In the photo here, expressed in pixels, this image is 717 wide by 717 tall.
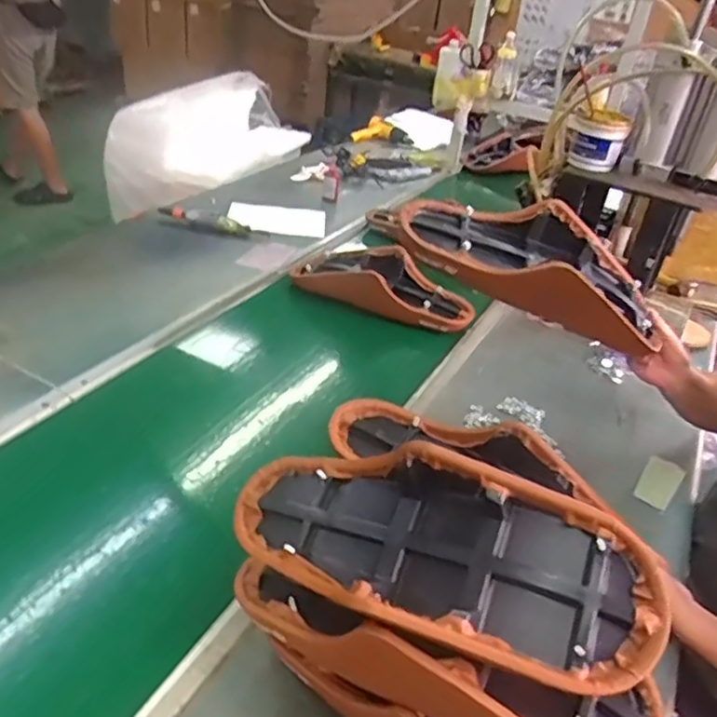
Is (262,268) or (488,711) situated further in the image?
(262,268)

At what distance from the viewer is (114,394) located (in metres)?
1.232

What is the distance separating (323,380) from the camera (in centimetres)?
134.8

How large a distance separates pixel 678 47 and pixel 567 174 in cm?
36.2

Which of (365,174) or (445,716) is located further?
(365,174)

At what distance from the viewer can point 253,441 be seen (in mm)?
1164

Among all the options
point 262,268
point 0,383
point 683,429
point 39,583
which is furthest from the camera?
point 262,268

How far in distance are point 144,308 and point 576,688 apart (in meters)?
1.370

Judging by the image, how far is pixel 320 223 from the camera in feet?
6.911

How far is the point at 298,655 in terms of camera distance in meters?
0.738

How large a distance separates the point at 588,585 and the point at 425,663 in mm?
173

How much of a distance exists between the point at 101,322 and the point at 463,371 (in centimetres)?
88.1

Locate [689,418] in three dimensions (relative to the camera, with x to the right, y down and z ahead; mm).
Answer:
(634, 115, 1237)

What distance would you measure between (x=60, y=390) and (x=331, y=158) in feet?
5.389

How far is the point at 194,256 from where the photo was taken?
1810 mm

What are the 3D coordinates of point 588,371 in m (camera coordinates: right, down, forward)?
(0.533, 0.029, 1.495)

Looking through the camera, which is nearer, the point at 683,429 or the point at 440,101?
the point at 683,429

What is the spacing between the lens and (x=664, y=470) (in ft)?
4.025

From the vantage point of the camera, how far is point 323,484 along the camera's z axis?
0.767 metres

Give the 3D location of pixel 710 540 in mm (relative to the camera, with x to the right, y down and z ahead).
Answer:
(567, 293, 1039)

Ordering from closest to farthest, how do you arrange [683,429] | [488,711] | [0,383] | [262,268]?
[488,711]
[0,383]
[683,429]
[262,268]

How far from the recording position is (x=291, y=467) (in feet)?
2.651

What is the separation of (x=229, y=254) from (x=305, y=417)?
75.7 centimetres
